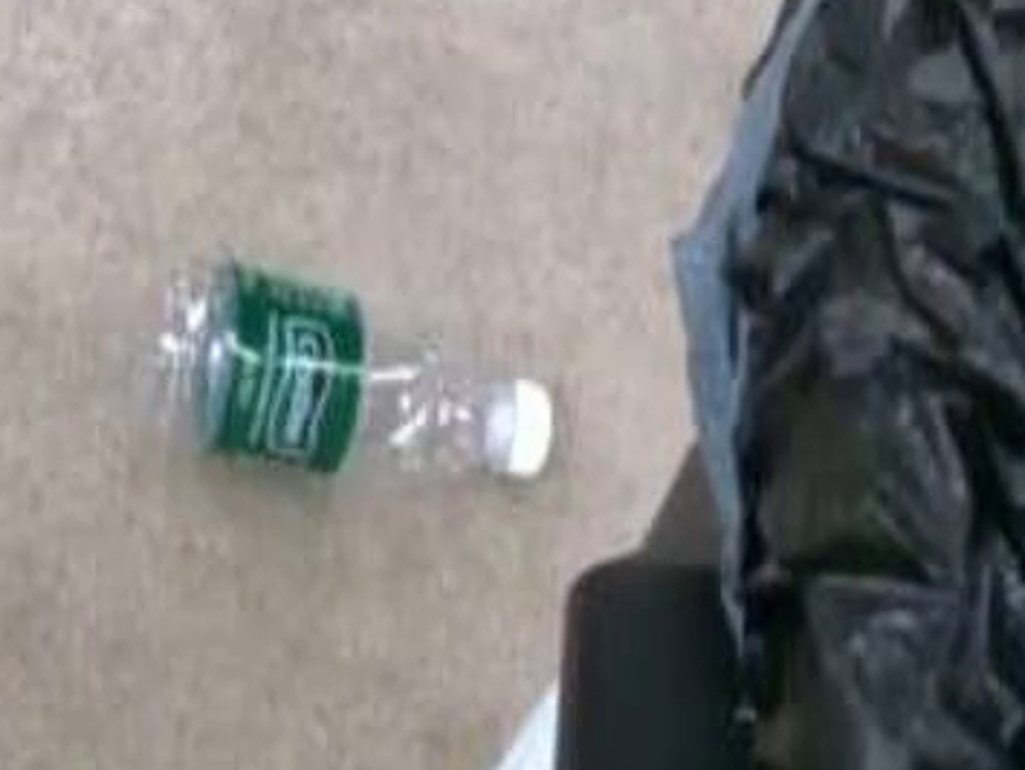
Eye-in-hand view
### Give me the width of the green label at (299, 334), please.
About 0.049 m.

